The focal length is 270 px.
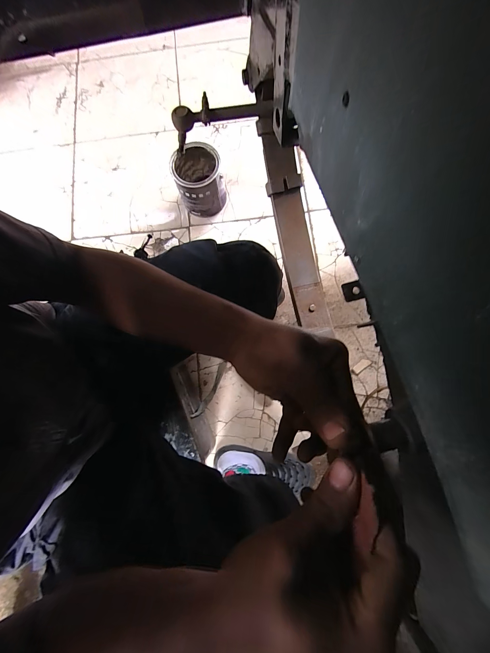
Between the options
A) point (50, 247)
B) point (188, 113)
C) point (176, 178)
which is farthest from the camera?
point (176, 178)

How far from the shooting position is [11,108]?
38.60 inches

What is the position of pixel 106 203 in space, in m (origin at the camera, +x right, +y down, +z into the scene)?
(-0.471, -0.420, 0.916)

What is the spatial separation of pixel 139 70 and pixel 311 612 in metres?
1.436

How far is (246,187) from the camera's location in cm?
92.2

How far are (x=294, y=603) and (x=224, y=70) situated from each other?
143.5 centimetres

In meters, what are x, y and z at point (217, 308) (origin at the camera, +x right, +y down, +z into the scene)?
(-0.027, -0.018, 0.261)

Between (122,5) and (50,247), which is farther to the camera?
(122,5)

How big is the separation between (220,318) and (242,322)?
0.080 ft

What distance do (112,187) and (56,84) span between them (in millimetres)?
472

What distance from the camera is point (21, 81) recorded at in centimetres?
97.8

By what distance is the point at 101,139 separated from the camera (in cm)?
94.6

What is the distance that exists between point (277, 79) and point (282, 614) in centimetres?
53.6

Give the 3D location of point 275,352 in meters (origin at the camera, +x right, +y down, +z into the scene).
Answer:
(0.024, 0.021, 0.213)

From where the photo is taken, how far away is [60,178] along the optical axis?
0.937m

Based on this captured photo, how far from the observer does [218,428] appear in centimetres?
76.2

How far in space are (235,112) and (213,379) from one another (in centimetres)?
63.0

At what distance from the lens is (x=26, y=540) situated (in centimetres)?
37.2

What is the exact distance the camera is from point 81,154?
3.122 ft

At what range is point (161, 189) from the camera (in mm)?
920

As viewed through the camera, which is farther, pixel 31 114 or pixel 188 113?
pixel 31 114

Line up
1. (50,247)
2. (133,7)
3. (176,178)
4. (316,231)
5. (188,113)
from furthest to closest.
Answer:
1. (316,231)
2. (176,178)
3. (188,113)
4. (133,7)
5. (50,247)

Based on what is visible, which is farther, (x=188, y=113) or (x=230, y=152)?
(x=230, y=152)
